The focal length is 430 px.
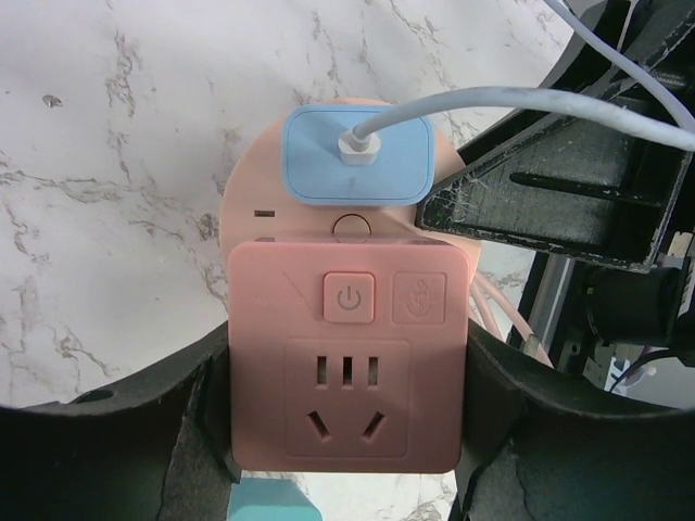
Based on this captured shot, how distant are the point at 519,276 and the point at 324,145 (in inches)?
10.24

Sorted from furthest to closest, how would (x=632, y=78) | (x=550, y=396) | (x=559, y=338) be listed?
(x=559, y=338) > (x=632, y=78) > (x=550, y=396)

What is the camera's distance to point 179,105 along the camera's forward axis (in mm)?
210

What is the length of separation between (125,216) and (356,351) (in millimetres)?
147

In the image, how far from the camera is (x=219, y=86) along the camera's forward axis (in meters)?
0.221

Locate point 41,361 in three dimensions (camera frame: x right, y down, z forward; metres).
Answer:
(-0.130, 0.042, 0.176)

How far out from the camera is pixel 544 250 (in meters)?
0.153

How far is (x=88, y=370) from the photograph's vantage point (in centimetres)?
18.4

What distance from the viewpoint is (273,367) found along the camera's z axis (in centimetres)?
10.4

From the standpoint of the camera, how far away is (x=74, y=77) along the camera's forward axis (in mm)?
188

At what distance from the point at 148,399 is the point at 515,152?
5.28 inches

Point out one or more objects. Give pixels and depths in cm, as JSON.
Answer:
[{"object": "pink socket", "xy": [348, 370], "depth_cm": 10.5}]

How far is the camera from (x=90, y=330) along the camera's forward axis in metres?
0.185

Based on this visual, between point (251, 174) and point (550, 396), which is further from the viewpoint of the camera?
point (251, 174)

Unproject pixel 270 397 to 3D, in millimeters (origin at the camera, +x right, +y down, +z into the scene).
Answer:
(-20, 33, 104)

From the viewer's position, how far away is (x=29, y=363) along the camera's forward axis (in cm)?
17.4

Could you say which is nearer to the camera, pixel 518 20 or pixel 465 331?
pixel 465 331

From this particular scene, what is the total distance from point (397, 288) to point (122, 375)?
0.152m
